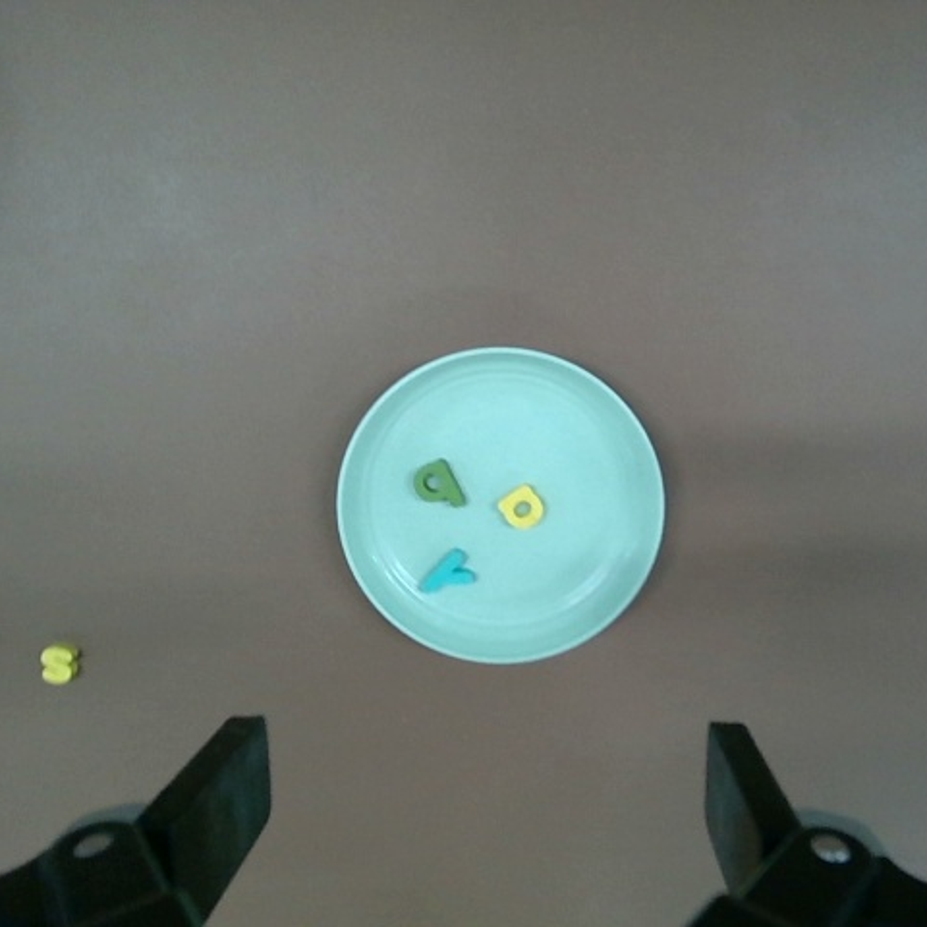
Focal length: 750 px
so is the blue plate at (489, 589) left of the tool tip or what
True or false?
True
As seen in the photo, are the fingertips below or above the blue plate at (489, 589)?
Below
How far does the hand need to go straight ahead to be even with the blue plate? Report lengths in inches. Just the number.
12.5
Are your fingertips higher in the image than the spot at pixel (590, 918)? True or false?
True
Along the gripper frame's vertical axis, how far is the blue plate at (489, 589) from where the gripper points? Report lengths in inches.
down: 2.3
